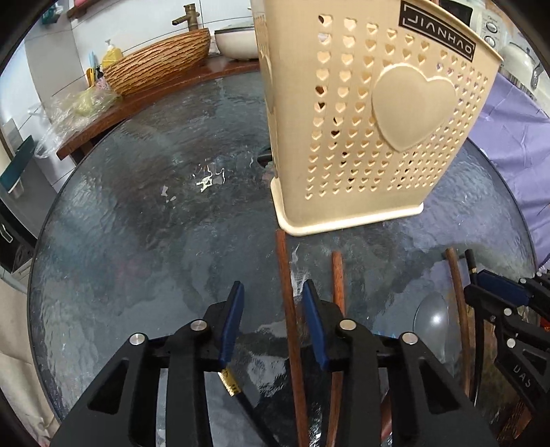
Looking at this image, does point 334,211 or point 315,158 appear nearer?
point 315,158

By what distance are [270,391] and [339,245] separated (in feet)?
0.360

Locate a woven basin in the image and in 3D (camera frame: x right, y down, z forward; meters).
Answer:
(158, 69), at (-0.322, -0.450, 0.388)

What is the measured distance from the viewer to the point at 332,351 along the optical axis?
6.5 cm

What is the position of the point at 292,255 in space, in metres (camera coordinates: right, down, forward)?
(0.013, 0.017, 0.146)

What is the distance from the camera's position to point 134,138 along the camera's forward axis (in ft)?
0.885

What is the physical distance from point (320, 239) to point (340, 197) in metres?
0.038

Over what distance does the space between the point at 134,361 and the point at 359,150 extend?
134mm

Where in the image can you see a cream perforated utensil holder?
(371, 131)

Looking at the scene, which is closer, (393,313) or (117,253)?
(393,313)

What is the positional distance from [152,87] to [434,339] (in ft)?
2.515

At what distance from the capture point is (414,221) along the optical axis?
0.156 meters

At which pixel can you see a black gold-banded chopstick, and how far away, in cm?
(237, 389), 9.5 cm

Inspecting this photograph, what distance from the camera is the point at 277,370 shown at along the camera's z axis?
0.105 metres

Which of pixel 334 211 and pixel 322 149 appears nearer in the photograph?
pixel 322 149

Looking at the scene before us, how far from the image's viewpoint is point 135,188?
197 mm

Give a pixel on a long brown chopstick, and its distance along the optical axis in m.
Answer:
(289, 309), 0.126 m

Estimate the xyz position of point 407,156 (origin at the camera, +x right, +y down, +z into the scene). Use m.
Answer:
(0.078, -0.044, 0.100)

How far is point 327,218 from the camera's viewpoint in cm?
14.7

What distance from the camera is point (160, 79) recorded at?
42.5 centimetres

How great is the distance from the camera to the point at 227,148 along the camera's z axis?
221 millimetres

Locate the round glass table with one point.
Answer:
(144,234)
